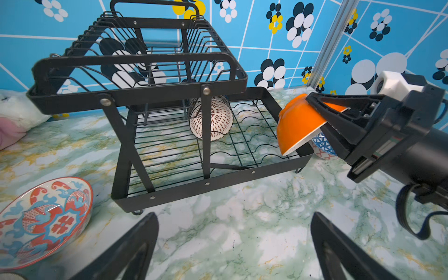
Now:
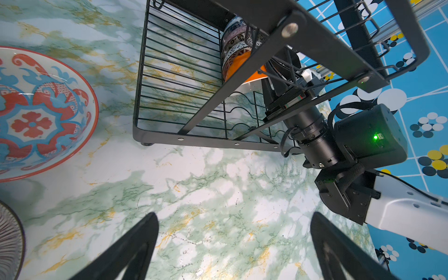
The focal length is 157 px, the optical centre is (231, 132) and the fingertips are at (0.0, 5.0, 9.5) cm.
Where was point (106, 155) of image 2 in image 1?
[108, 232]
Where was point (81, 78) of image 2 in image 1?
[85, 182]
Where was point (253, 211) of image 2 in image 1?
[256, 251]
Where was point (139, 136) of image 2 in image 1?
[124, 207]
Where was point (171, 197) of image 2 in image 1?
[161, 256]
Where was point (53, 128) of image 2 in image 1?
[74, 222]
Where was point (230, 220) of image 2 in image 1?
[229, 268]
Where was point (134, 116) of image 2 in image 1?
[122, 193]
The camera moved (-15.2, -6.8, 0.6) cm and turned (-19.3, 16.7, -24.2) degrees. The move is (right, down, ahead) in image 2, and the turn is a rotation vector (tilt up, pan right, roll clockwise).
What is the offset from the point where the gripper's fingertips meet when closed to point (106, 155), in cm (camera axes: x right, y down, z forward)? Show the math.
In image 1: (108, 232)
Lens distortion: small
Without the rotation = (108, 232) rotated by (19.3, -16.7, 24.2) degrees = (1, 112)
Disparity in x = 1 - 106 = -105 px
Pixels from centre = 1 - 231 = -230 px
Depth = (focal length × move right - pixels from centre × move ahead) / disparity = (157 × (-15.2) - (-230) × 0.6) / (-105) = (-2386.4 - (-138)) / (-105) = -2248.4 / (-105) = 21.4 cm
Right of the camera ≈ -17.2 cm
Down from the camera ≈ 3.0 cm
Offset = (right, down, depth) - fingertips = (-17.2, 3.0, 21.4) - (0.0, 5.0, 9.5) = (-17.2, -2.0, 11.9) cm
Would closing now pinch that exact spot? no
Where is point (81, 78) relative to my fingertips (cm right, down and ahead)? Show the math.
In image 1: (85, 182)
Lens distortion: small
Without the rotation = (85, 182) rotated by (19.3, -16.7, 24.2) degrees = (-41, 32)
Disparity in x = -41 - 81 = -122 px
Pixels from centre = -41 - 231 = -272 px
Depth = (focal length × move right - pixels from centre × move ahead) / disparity = (157 × (-15.2) - (-272) × 0.6) / (-122) = (-2386.4 - (-163.2)) / (-122) = -2223.2 / (-122) = 18.2 cm
Right of the camera ≈ -17.5 cm
Down from the camera ≈ -5.8 cm
Offset = (right, down, depth) - fingertips = (-17.5, -5.8, 18.2) - (0.0, 5.0, 9.5) = (-17.5, -10.8, 8.7) cm
Would closing now pinch that exact spot? no
